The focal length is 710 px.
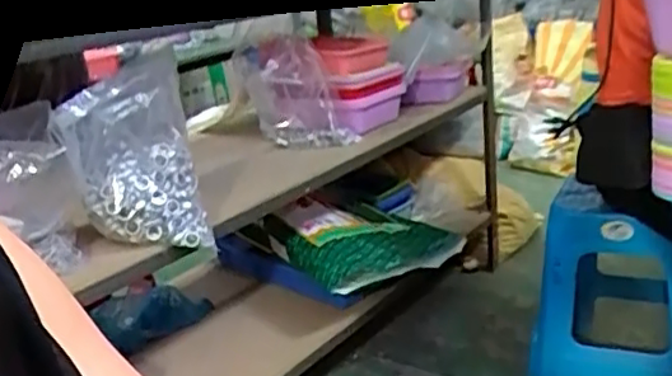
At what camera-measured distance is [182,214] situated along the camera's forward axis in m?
1.142

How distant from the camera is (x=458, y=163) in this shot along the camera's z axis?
206.9 centimetres

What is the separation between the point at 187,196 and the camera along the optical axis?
3.786ft

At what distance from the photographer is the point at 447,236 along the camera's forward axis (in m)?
1.616

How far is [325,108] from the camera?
146.5cm

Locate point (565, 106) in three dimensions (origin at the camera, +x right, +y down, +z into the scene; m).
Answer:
(0.716, -0.256, 2.202)

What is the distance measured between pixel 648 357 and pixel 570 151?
1191mm

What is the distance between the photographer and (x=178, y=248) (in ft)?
3.704

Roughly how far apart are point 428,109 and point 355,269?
1.299 ft

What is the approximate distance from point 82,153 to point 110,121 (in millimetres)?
64

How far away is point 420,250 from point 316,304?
26.7cm

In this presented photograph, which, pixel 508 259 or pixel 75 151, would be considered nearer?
pixel 75 151

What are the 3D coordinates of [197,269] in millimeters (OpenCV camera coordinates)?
(-369, 220, 1891)

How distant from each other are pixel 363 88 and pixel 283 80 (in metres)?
0.237

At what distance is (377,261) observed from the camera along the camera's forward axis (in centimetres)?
153.8

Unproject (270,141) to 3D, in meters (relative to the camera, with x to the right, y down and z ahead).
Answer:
(-0.149, -0.105, 1.605)

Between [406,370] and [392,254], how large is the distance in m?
0.348

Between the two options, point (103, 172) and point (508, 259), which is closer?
point (103, 172)

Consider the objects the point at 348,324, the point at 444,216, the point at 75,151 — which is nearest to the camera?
the point at 75,151

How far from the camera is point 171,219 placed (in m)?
1.140

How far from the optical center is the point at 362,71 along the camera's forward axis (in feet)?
5.126

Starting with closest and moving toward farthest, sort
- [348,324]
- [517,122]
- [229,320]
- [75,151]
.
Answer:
[75,151] → [348,324] → [229,320] → [517,122]
